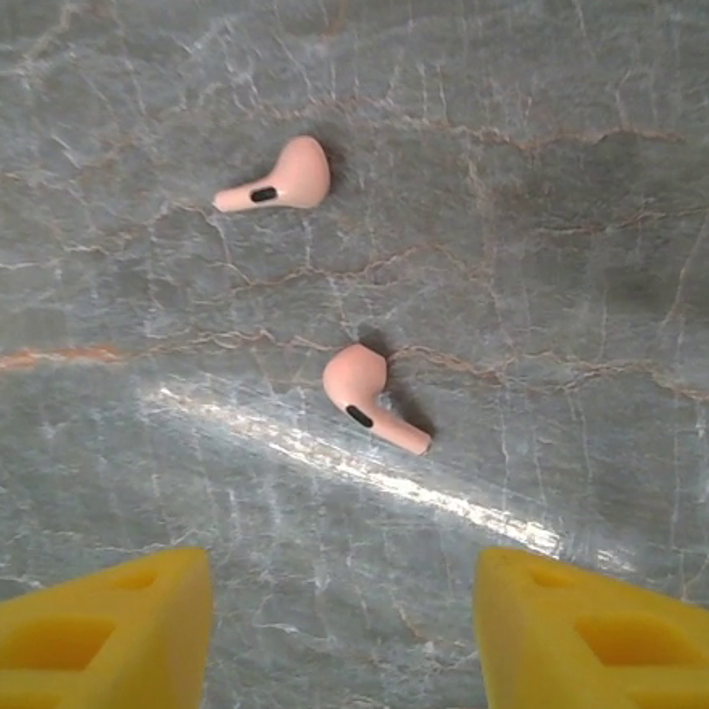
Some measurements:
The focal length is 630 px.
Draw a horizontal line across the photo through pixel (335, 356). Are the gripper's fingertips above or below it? below
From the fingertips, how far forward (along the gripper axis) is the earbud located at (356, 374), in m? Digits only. 0.067
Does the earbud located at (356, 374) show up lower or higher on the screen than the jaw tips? higher
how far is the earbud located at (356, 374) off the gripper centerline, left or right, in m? right: 0.004
